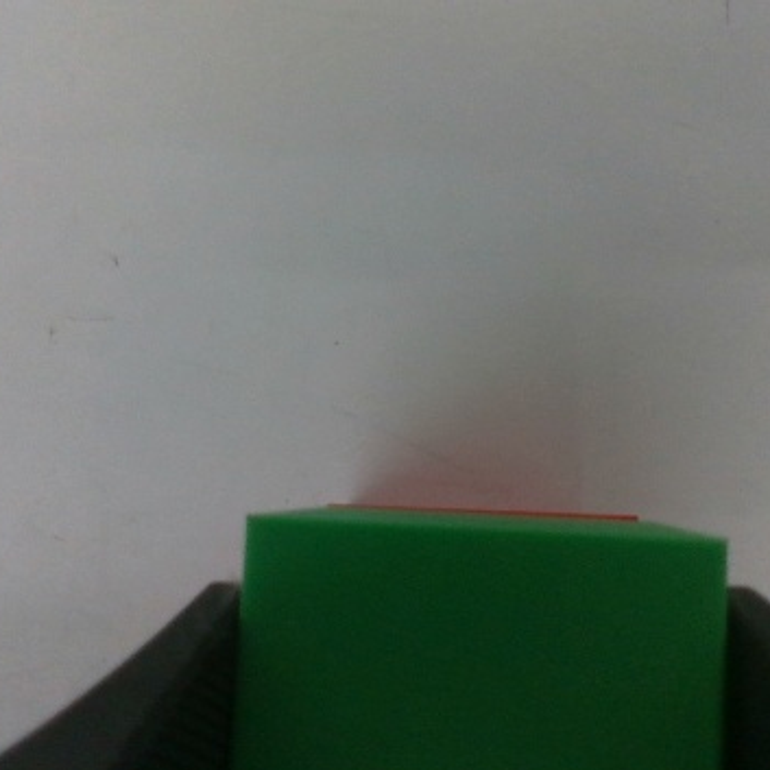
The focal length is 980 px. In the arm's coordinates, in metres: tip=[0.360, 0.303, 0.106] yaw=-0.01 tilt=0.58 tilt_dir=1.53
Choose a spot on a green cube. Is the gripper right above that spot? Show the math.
Green cube: pixel (483, 653)
Spot straight below the gripper: (467, 663)
Offset right in the image ~ 0.001 m
Offset up in the image ~ 0.002 m
Image right, in the arm's axes = (cos(yaw), sin(yaw)) = (cos(-0.01), sin(-0.01)) = (1.000, -0.010)
Image up, in the arm's axes = (-sin(yaw), cos(yaw)) = (0.010, 1.000)
Move = offset right * image right + offset up * image up = 0.001 * (1.000, -0.010) + 0.002 * (0.010, 1.000) = (0.001, 0.002) m
New position = tip + move = (0.360, 0.303) + (0.001, 0.002) = (0.361, 0.305) m
Length of the move = sqrt(0.001**2 + 0.002**2) = 0.002 m
Lined up (within 0.02 m)? 0.002 < 0.02, so yes
